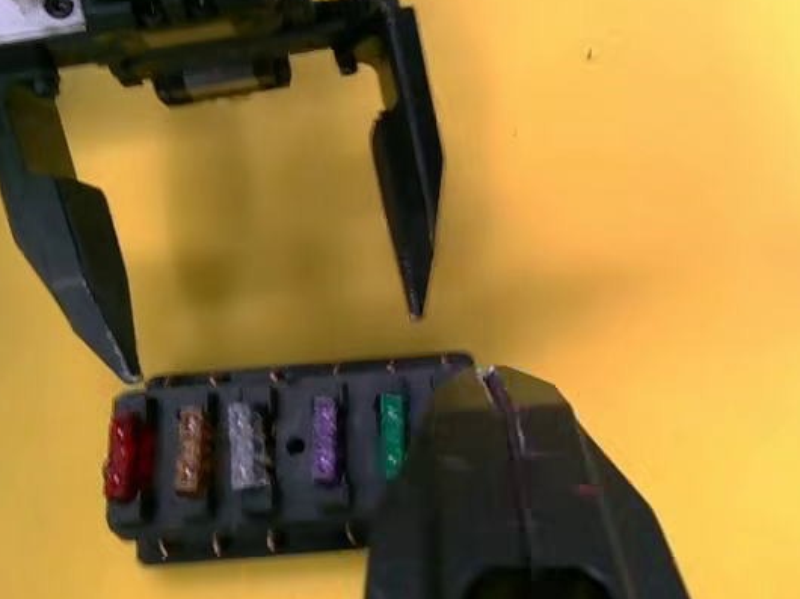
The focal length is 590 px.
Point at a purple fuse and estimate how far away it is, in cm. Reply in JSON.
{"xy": [325, 453], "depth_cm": 13.6}
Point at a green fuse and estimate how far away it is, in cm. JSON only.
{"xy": [393, 403], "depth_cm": 14.1}
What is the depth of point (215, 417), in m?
0.144
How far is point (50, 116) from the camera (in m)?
0.145
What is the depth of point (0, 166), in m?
0.134
